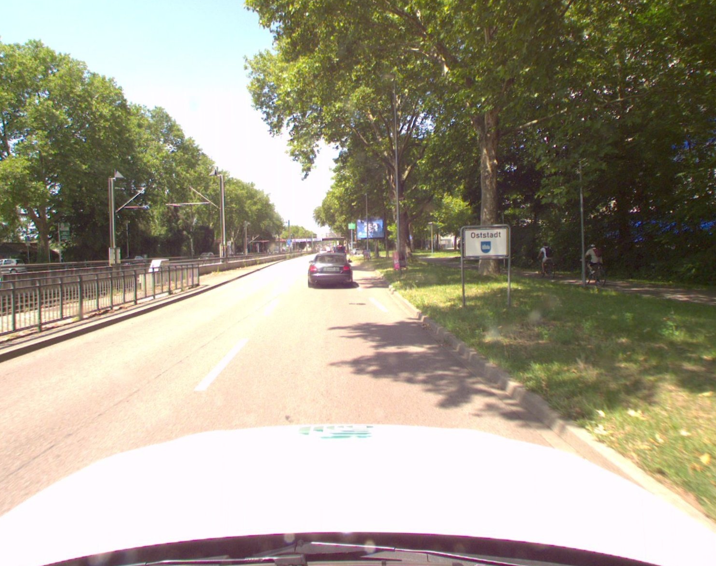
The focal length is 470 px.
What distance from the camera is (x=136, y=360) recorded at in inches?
260

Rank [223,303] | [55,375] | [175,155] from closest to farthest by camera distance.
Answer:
[55,375], [223,303], [175,155]

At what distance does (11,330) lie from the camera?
856 centimetres

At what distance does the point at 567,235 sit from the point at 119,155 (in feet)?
161

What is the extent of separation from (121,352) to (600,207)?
2944 centimetres

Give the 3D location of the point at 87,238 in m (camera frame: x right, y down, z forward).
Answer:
(-29.84, -4.76, 49.30)

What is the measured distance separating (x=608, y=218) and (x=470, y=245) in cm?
1762

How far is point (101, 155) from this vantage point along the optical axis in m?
48.3

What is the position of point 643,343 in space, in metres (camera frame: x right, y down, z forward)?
(3.58, 0.74, 6.23)

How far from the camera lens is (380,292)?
56.1 feet

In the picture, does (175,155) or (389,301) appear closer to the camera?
(389,301)

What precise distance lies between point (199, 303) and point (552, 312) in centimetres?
975

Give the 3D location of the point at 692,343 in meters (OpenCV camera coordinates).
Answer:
(4.03, 0.70, 6.02)

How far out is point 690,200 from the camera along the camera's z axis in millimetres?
19676

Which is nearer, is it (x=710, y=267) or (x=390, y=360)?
(x=390, y=360)

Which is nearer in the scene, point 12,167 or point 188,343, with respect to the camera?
point 188,343

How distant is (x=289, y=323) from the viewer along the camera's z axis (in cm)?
1001

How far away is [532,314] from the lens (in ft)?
28.7

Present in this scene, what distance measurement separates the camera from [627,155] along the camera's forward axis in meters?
23.9

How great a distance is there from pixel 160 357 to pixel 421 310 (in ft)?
19.1

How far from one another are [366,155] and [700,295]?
32173mm

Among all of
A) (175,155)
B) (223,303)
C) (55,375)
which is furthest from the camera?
(175,155)

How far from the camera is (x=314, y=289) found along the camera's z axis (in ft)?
62.0
